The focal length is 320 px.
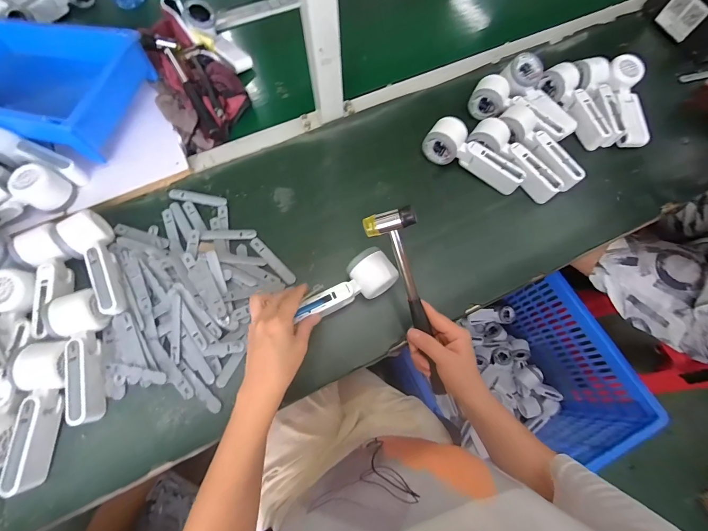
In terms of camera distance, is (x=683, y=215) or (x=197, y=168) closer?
(x=197, y=168)

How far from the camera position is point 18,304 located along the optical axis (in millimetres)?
441

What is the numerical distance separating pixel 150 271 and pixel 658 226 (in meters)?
1.193

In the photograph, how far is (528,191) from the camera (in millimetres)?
534

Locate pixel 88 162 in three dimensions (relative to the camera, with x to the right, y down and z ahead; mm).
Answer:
(-418, -161, 509)

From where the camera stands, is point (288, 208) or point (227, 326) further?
point (288, 208)

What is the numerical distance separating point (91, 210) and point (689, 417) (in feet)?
5.673

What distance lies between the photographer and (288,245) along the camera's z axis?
50.4 centimetres

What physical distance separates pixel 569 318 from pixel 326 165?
788 millimetres

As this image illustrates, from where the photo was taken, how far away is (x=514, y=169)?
0.513 metres

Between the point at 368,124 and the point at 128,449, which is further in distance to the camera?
the point at 368,124

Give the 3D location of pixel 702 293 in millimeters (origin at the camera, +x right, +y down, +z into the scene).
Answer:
(705, 57, 655)

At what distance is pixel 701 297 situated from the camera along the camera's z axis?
65.5cm

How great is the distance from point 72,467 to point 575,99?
0.935m

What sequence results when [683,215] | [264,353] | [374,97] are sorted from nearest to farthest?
[264,353] < [374,97] < [683,215]

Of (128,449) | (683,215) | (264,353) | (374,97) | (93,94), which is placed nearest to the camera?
(264,353)

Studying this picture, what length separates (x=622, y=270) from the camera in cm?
73.4

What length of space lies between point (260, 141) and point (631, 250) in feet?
2.734

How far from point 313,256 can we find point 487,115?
40.2cm

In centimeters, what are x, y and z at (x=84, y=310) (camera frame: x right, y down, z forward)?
(-35.5, 6.0, 42.7)

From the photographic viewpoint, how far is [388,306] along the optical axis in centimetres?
46.9

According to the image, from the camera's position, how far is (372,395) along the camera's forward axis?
1.939 feet

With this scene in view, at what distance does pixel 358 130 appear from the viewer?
1.901 feet
